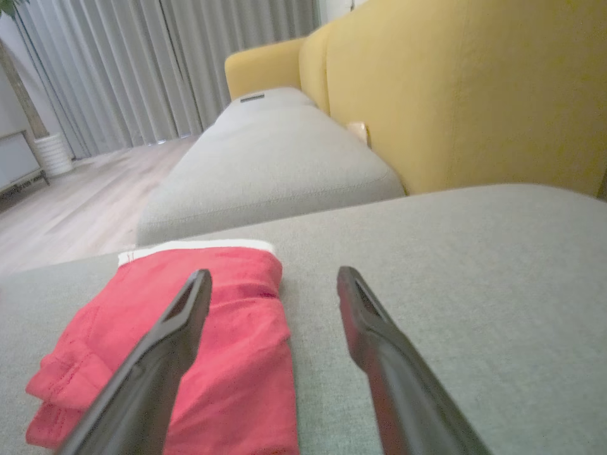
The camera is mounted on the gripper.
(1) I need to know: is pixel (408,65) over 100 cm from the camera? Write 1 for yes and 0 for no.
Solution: 0
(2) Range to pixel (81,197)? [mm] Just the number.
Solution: 2046
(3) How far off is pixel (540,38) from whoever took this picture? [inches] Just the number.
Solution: 18.0
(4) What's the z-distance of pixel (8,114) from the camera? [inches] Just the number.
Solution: 102.6
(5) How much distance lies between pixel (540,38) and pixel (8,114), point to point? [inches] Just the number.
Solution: 149.3
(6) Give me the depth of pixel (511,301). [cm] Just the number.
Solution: 23.4
